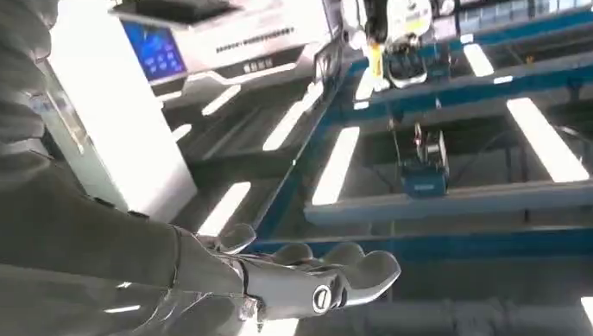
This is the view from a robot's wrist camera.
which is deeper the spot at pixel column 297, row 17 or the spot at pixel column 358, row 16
the spot at pixel column 297, row 17
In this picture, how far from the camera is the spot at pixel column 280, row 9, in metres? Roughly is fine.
approximately 7.2 metres
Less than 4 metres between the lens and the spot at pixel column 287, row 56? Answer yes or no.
no
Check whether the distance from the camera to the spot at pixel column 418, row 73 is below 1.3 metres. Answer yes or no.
no
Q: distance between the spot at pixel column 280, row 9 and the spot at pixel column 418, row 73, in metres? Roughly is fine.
approximately 5.7 metres
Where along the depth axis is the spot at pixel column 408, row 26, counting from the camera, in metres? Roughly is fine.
approximately 2.0 metres
